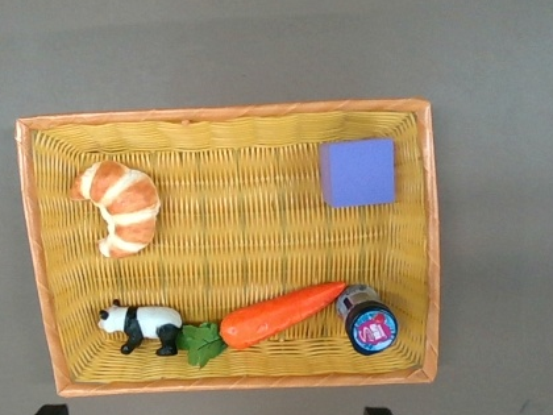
the tray @ (x=40, y=266) depth from viewpoint (cm): 48.7
the point at (x=454, y=241) depth (from camera) (cm): 57.3
the point at (x=454, y=241) distance from the tray @ (x=40, y=266) (cm): 43.8
the point at (x=460, y=171) depth estimate (cm): 56.5
the point at (x=98, y=244) camera distance (cm): 52.5
the point at (x=543, y=190) depth (from camera) (cm): 57.2
the point at (x=241, y=386) depth from viewpoint (cm): 50.8
distance camera to the point at (x=281, y=299) (cm): 54.6
